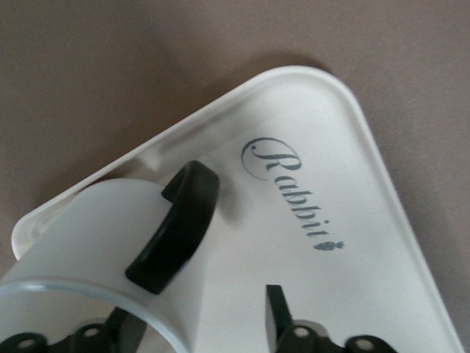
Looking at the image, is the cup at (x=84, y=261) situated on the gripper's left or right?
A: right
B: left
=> B
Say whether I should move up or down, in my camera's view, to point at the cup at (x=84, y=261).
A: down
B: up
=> B
